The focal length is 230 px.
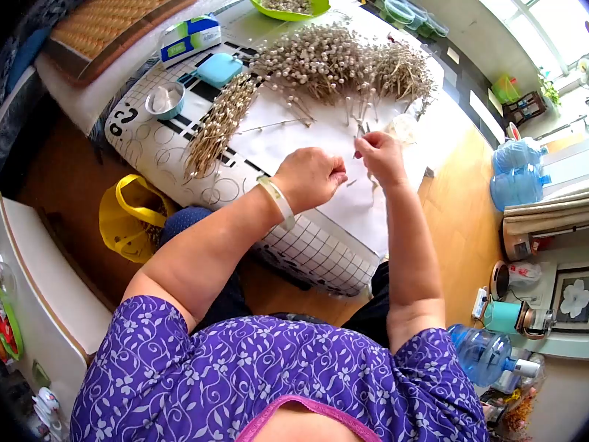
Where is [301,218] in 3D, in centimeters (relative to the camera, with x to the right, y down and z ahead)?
(1.2, -0.4, 38.7)

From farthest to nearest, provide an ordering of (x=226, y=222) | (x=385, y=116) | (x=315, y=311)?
1. (x=315, y=311)
2. (x=385, y=116)
3. (x=226, y=222)

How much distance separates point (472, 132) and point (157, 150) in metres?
1.751

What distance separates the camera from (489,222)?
107.1cm

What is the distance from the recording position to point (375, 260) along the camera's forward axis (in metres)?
0.419

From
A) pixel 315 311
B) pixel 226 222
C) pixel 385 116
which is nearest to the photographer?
pixel 226 222

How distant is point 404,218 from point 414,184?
2.426ft

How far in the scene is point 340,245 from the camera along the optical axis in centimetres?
39.9

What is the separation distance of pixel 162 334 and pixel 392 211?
0.343 meters

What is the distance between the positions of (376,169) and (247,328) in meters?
0.282

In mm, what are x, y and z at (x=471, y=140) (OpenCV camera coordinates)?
(1187, -540, 1100)

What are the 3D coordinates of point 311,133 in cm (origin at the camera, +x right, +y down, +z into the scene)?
(3.3, -17.1, 41.5)

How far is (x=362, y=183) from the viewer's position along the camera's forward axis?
1.388 ft

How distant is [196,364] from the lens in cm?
16.0

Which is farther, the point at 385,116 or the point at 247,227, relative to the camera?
the point at 385,116

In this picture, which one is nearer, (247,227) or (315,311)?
(247,227)

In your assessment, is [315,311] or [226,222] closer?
[226,222]

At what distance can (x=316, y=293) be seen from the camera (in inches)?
31.67

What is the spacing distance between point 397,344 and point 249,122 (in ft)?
1.473

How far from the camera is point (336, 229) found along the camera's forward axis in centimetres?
40.1

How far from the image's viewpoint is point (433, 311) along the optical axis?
0.260 m

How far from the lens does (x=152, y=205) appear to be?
62.4 centimetres

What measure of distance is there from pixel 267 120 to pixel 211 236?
0.883 ft
